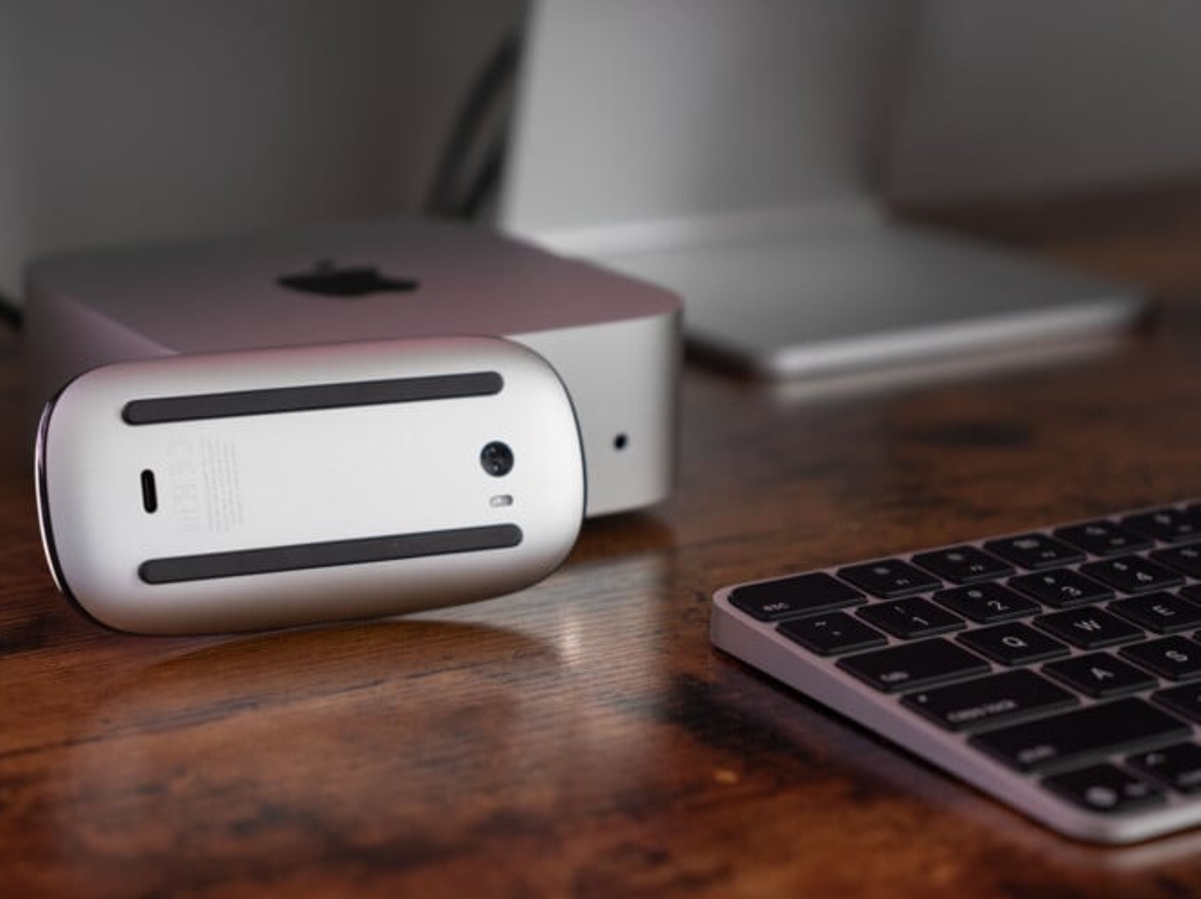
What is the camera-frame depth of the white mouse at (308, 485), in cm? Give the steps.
Edge pixels: (35, 506), (584, 461)
True span across the view ≈ 11.2 cm
Span in the image = √((584 - 35)² + (506 - 461)²) = 551 px
Focal length ≈ 3110 px
Depth = focal length · true span / span in the image = 3110 · 11.2 / 551 = 63.2 cm
